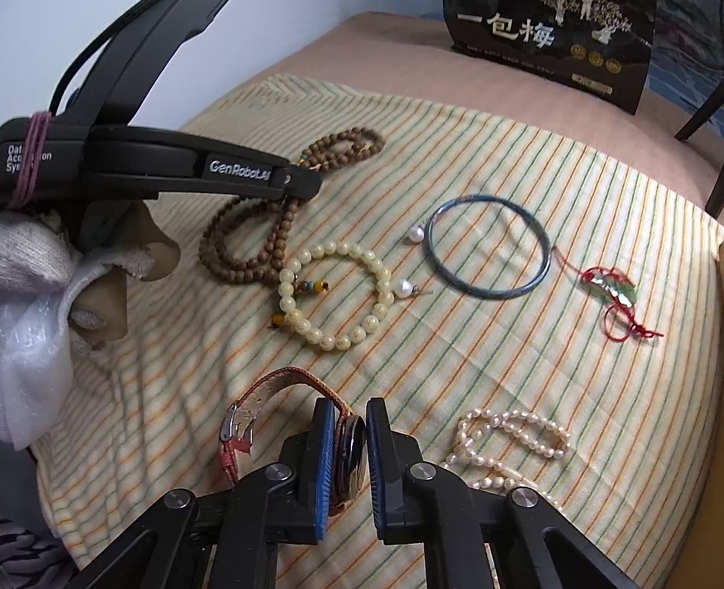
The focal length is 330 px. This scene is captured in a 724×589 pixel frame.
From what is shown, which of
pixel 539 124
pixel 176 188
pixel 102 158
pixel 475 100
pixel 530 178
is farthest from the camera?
pixel 475 100

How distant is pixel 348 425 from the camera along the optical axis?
0.109 meters

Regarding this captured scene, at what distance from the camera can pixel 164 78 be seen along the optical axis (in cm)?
28.7

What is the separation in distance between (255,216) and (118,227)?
0.110m

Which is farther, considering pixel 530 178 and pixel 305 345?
pixel 530 178

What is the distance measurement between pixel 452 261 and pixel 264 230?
0.374ft

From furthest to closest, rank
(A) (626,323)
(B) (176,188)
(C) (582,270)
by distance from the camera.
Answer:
1. (C) (582,270)
2. (A) (626,323)
3. (B) (176,188)

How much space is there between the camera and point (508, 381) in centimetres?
12.8

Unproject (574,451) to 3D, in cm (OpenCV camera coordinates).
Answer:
(8.9, 6.3, 10.5)

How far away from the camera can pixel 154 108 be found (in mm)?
299

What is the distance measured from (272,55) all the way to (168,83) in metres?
0.159

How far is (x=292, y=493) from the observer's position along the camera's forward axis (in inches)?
2.65

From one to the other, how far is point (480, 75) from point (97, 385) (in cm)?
43.3

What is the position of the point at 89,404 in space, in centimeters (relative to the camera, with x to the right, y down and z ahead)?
(-19.0, 7.2, 16.3)

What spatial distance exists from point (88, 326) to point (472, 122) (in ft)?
0.892

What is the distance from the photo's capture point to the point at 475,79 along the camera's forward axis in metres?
0.268

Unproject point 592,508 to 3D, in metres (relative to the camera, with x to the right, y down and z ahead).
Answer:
(0.098, 0.085, 0.091)

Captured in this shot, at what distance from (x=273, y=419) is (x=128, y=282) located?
0.166 m

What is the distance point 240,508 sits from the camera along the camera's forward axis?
5.6 centimetres

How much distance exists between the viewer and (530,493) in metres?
0.061

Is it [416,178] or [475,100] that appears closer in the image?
[416,178]

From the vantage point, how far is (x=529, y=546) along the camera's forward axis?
44mm

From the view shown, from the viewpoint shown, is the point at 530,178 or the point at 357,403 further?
the point at 530,178
